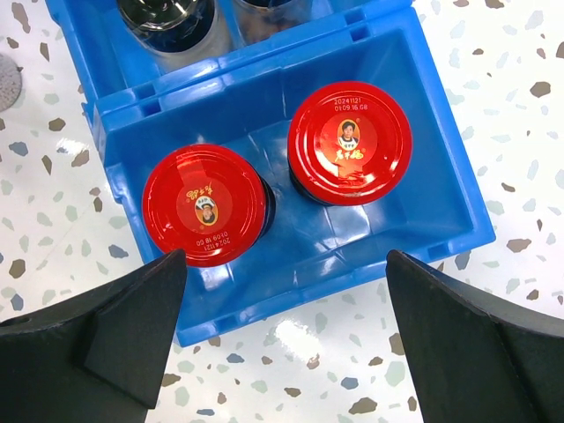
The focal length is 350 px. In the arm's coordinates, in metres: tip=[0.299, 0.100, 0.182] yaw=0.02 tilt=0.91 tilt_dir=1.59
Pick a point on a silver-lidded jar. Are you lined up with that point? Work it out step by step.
Silver-lidded jar: at (182, 33)
Spot straight below the gripper: (288, 242)
Error right in the image ≈ -0.064 m
Error up in the image ≈ 0.134 m
Image right, in the arm's axes = (cos(yaw), sin(yaw)) = (cos(0.02), sin(0.02)) = (1.000, 0.020)
Image up, in the arm's axes = (-sin(yaw), cos(yaw)) = (-0.020, 1.000)
Move = error right · image right + error up · image up = -0.064 · (1.000, 0.020) + 0.134 · (-0.020, 1.000) = (-0.067, 0.133) m
Goal = tip + move = (0.299, 0.100) + (-0.067, 0.133) = (0.232, 0.233) m
Length of the move = √((-0.067)² + 0.133²) = 0.149 m
Lined up (within 0.02 m)? 0.149 ≥ 0.02, so no
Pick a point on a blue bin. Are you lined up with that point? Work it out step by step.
Blue bin: at (318, 251)
Spot straight below the gripper: (288, 242)
Error right in the image ≈ 0.028 m
Error up in the image ≈ -0.008 m
Image right, in the arm's axes = (cos(yaw), sin(yaw)) = (cos(0.02), sin(0.02)) = (1.000, 0.020)
Image up, in the arm's axes = (-sin(yaw), cos(yaw)) = (-0.020, 1.000)
Move = error right · image right + error up · image up = 0.028 · (1.000, 0.020) + (-0.008) · (-0.020, 1.000) = (0.028, -0.007) m
Goal = tip + move = (0.299, 0.100) + (0.028, -0.007) = (0.327, 0.093) m
Length of the move = √(0.028² + (-0.007)²) = 0.029 m
Lined up (within 0.02 m)? 0.029 ≥ 0.02, so no
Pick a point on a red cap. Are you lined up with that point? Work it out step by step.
Red cap: at (349, 138)
Spot straight below the gripper: (288, 242)
Error right in the image ≈ 0.033 m
Error up in the image ≈ 0.059 m
Image right, in the arm's axes = (cos(yaw), sin(yaw)) = (cos(0.02), sin(0.02)) = (1.000, 0.020)
Image up, in the arm's axes = (-sin(yaw), cos(yaw)) = (-0.020, 1.000)
Move = error right · image right + error up · image up = 0.033 · (1.000, 0.020) + 0.059 · (-0.020, 1.000) = (0.032, 0.060) m
Goal = tip + move = (0.299, 0.100) + (0.032, 0.060) = (0.331, 0.160) m
Length of the move = √(0.032² + 0.060²) = 0.068 m
Lined up (within 0.02 m)? 0.068 ≥ 0.02, so no
